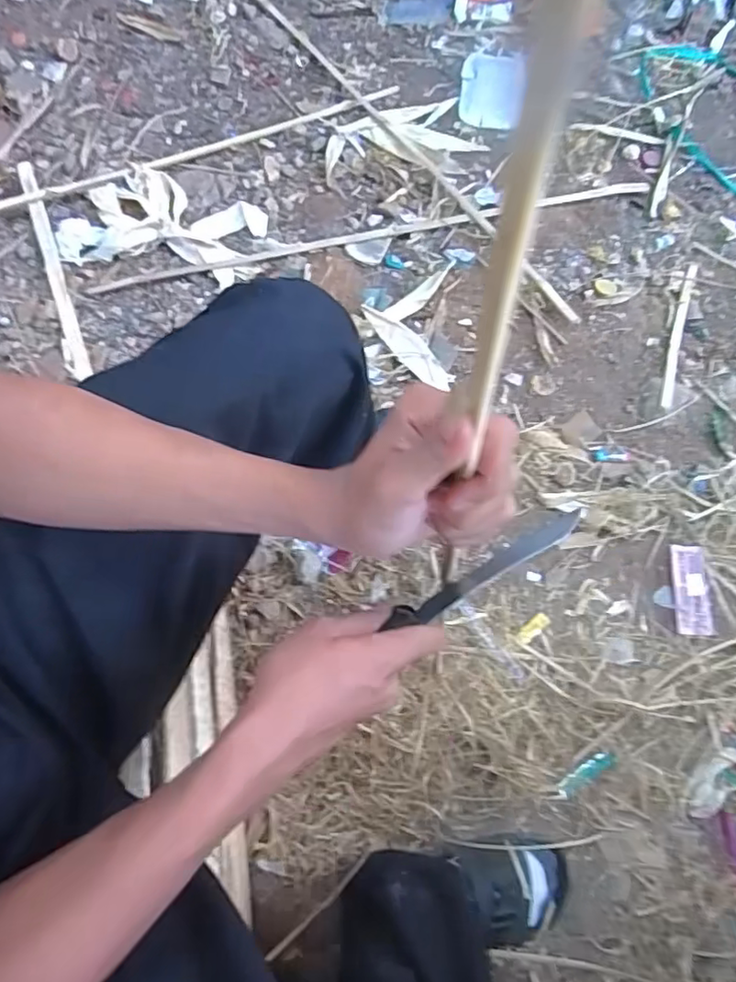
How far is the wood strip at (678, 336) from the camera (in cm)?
98.0
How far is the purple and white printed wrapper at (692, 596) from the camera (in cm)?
83.4
